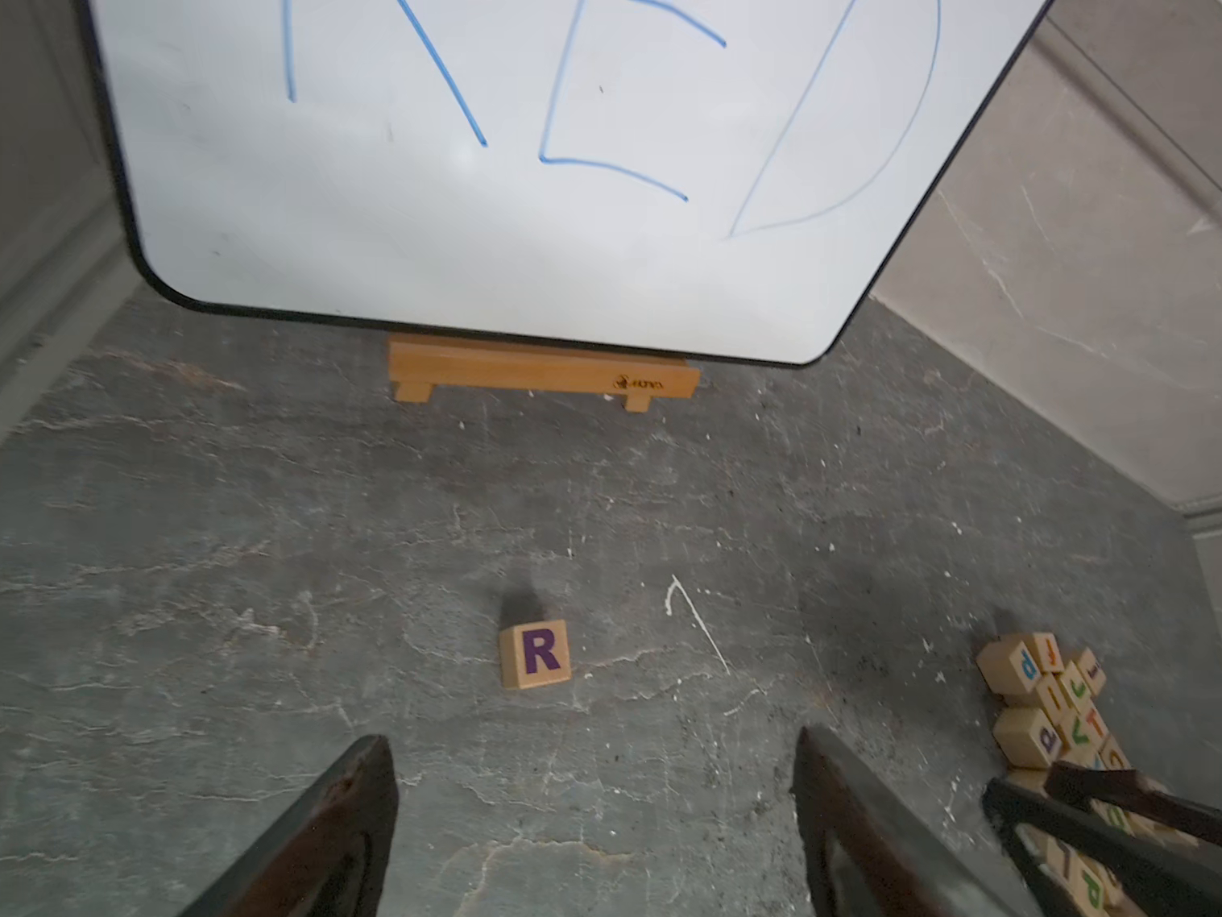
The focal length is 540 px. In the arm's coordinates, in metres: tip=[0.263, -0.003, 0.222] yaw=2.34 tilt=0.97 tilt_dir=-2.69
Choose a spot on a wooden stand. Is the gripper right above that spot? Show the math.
Wooden stand: at (431, 360)
Spot straight below the gripper: (419, 741)
Gap right in the image ~ -0.024 m, ignoring height (the point only appears right of the landing spot because of the viewpoint)
Gap up in the image ~ 0.167 m
Image right, in the arm's axes = (cos(yaw), sin(yaw)) = (cos(2.34), sin(2.34)) = (-0.696, 0.718)
Image up, in the arm's axes = (-sin(yaw), cos(yaw)) = (-0.718, -0.696)
Move = gap right * image right + gap up * image up = -0.024 * (-0.696, 0.718) + 0.167 * (-0.718, -0.696) = (-0.103, -0.133) m
New position = tip + move = (0.263, -0.003) + (-0.103, -0.133) = (0.160, -0.136) m
Length of the move = sqrt((-0.103)**2 + (-0.133)**2) = 0.168 m
Lined up (within 0.02 m)? 0.168 >= 0.02, so no
